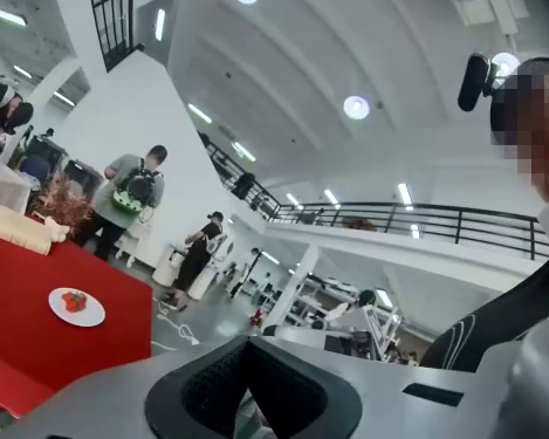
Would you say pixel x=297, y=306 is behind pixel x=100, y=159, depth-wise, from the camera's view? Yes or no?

yes

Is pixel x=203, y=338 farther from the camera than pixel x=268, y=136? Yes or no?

no

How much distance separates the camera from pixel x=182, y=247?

It's roughly 2.83 metres from the lens.

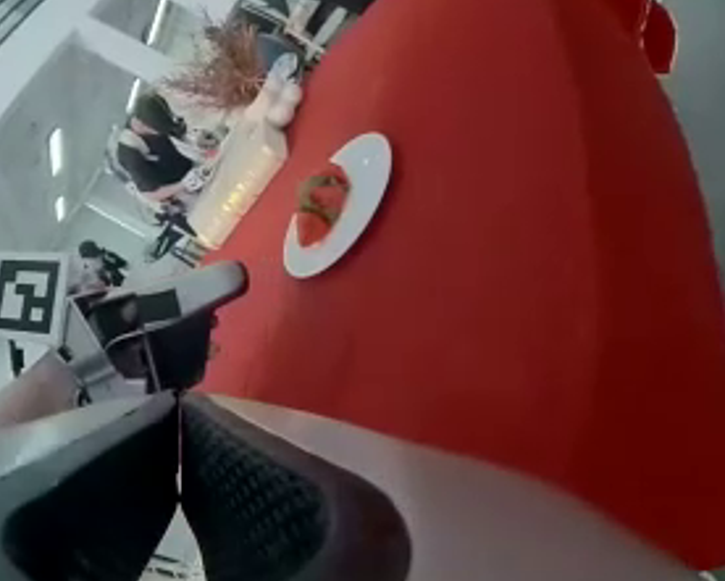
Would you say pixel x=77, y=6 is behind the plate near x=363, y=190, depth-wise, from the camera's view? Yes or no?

yes

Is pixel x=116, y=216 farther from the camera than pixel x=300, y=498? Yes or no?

yes

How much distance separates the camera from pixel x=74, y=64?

It's roughly 2.82 metres from the lens.

